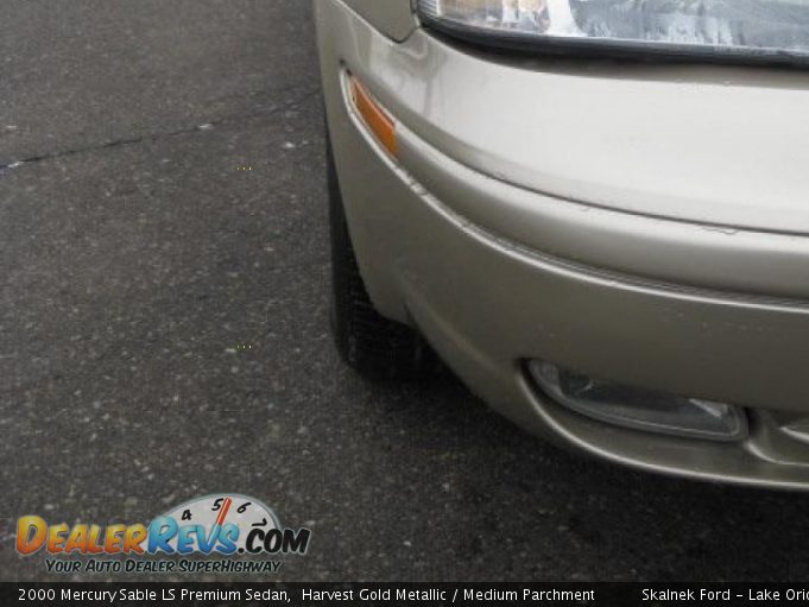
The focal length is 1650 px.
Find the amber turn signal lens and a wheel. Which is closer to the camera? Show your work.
Amber turn signal lens: pixel (373, 115), depth ≈ 138.8 cm
Wheel: pixel (361, 316), depth ≈ 168.9 cm
Depths: 138.8 < 168.9
Answer: amber turn signal lens
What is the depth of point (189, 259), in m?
2.013
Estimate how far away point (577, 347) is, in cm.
125.3
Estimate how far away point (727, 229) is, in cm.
119.3
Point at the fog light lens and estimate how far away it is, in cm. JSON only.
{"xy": [639, 405], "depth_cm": 133.1}
